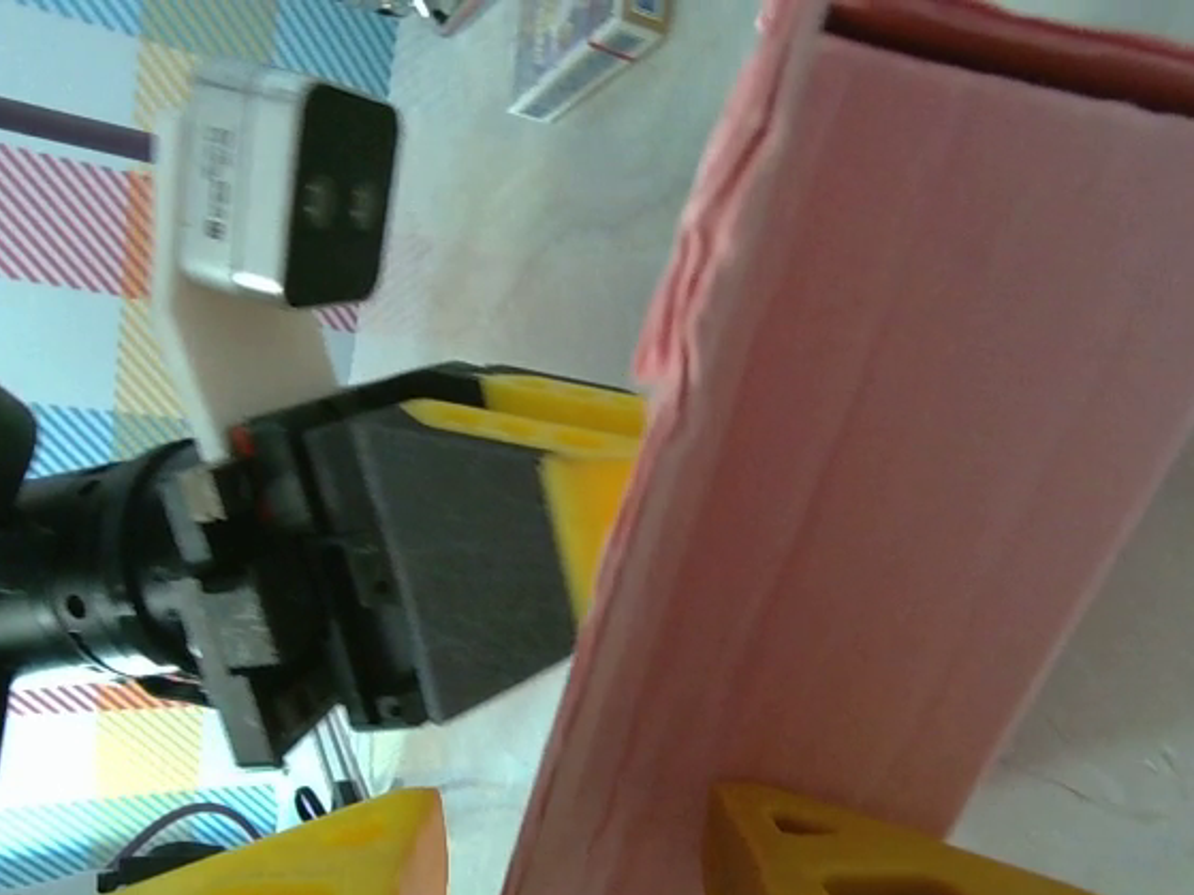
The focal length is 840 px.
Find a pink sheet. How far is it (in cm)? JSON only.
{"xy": [947, 325], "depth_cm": 7.4}
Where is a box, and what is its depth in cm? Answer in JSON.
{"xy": [577, 43], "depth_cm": 28.6}
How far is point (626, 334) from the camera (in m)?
0.283
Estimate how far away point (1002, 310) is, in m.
0.073
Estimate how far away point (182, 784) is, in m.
0.761
